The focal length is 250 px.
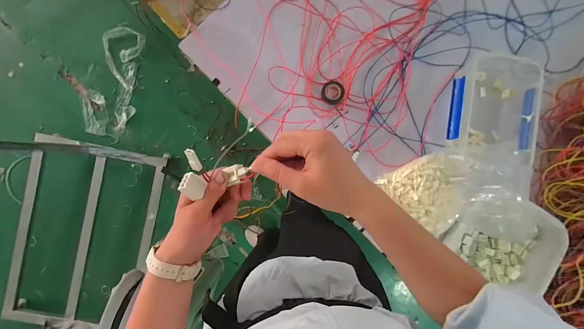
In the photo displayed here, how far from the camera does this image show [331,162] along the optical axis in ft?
0.79

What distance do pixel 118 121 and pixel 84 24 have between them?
0.47 m

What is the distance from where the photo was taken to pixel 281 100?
59.4 centimetres

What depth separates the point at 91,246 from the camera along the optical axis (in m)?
1.24

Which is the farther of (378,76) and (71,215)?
(71,215)

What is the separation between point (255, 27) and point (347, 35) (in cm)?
22.1

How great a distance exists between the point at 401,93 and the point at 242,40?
15.97 inches

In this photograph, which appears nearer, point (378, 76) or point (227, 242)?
point (378, 76)

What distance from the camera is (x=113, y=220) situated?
1.28 meters

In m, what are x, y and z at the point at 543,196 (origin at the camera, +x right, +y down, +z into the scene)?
(0.613, 0.077, 0.605)

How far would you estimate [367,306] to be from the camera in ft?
1.13

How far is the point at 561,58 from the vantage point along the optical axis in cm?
59.9

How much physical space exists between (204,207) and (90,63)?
1.42 m

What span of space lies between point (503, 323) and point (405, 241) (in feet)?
0.33

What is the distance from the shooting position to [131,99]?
4.201 ft

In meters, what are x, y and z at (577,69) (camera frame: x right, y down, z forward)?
(0.706, -0.235, 0.615)

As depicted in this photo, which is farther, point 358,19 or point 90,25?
point 90,25

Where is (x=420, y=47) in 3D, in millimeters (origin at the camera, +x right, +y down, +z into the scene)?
(316, -288, 612)

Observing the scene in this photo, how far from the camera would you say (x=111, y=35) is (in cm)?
122.4

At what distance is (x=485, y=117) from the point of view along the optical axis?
643 millimetres

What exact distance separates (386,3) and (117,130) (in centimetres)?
132.0
